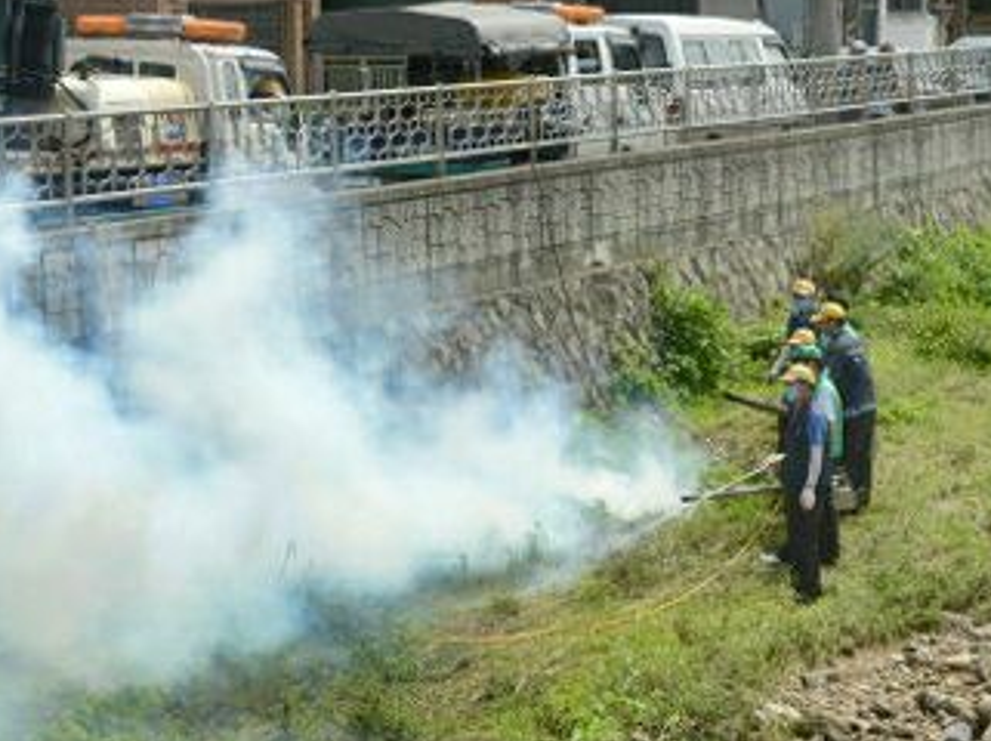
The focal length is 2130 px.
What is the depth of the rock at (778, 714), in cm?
1250.8
